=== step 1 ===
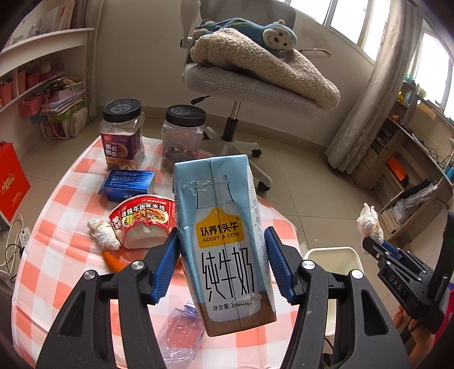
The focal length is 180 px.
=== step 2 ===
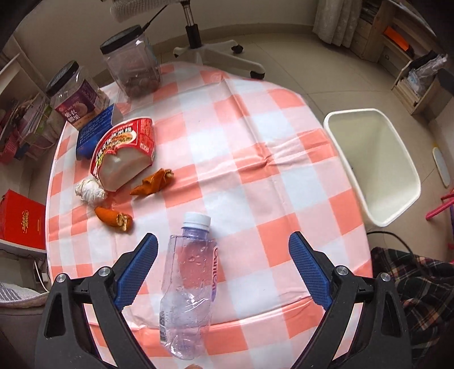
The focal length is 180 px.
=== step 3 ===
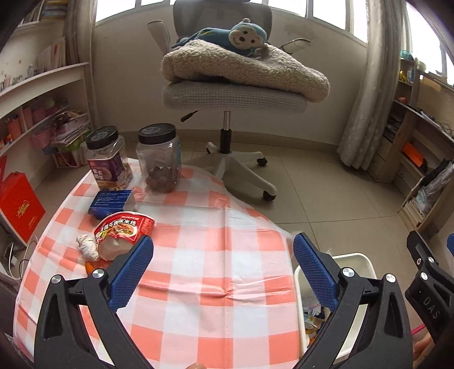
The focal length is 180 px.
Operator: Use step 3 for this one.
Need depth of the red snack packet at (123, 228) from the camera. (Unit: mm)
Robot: 281
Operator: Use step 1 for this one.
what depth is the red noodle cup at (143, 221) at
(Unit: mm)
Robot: 261
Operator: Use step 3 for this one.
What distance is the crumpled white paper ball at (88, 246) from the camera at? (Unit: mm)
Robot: 262
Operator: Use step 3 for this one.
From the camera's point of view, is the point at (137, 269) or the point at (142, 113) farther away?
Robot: point at (142, 113)
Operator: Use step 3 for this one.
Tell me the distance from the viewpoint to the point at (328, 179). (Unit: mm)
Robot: 1025
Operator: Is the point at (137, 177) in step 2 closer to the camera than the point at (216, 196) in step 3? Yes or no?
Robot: Yes.
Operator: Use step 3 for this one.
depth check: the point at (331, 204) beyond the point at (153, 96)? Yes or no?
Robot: No.
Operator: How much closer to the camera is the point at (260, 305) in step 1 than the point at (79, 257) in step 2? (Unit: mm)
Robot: 132
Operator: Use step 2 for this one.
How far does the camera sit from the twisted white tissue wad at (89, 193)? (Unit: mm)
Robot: 228
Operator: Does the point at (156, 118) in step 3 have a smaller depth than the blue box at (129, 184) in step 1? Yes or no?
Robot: No.
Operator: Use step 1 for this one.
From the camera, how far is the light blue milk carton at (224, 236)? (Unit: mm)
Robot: 99
